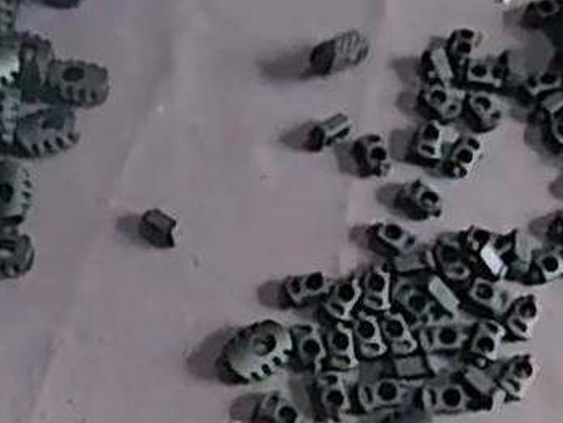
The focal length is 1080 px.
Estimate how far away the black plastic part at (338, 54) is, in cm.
39.1
